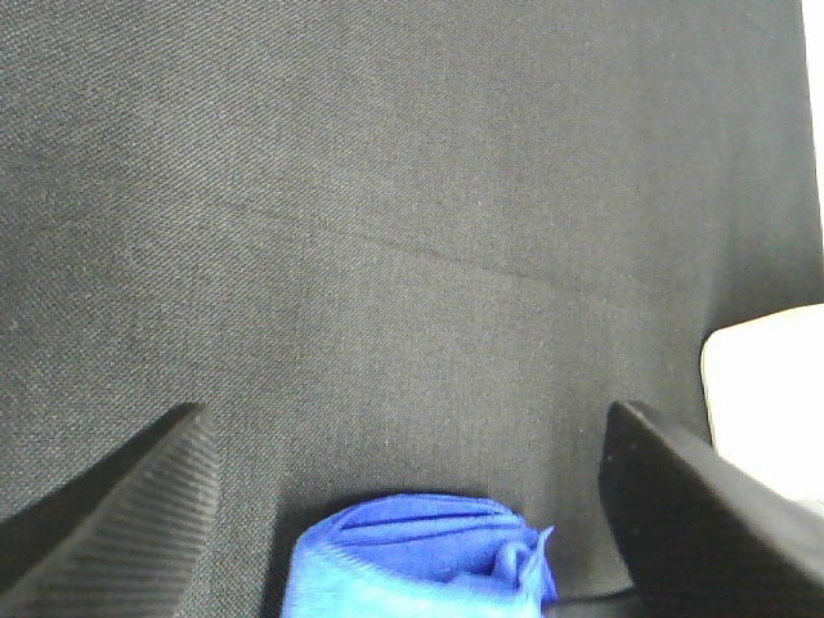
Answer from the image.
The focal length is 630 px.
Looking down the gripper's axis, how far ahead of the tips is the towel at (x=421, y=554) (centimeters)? 12.6 centimeters
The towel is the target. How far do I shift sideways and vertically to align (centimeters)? 0.7 centimeters to the right, 14.6 centimeters down
